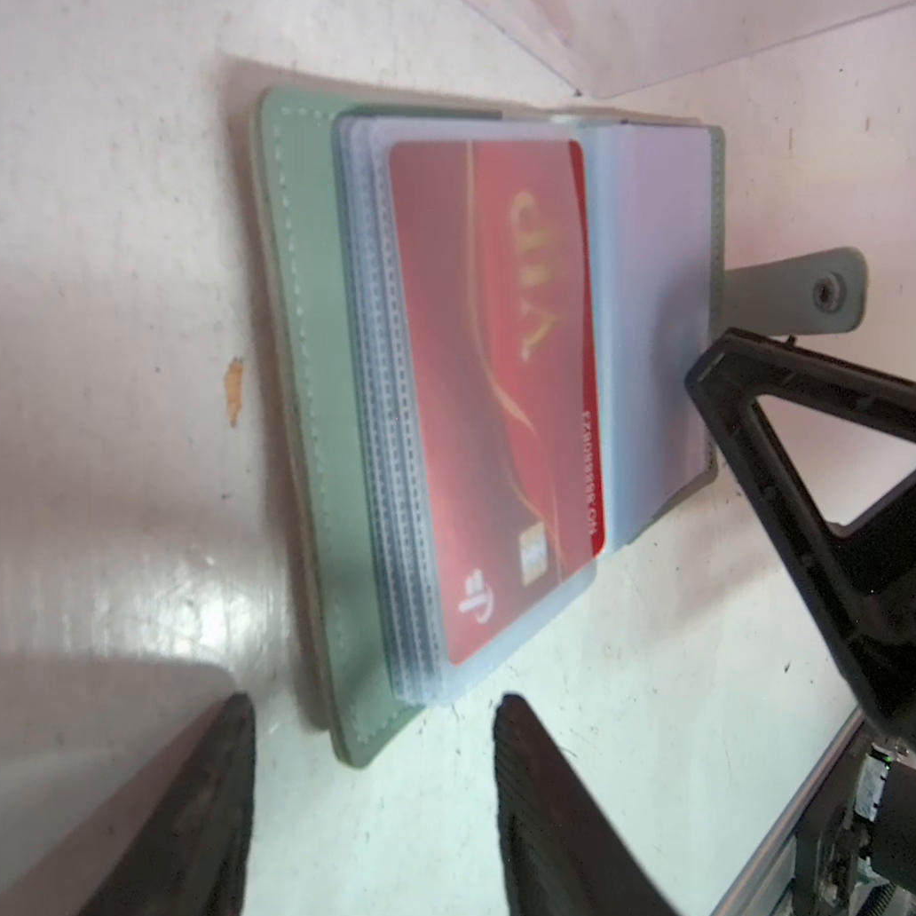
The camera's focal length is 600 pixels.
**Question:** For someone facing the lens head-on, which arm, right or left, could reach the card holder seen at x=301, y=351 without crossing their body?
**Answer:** right

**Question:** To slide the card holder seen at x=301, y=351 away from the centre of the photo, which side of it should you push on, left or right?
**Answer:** right

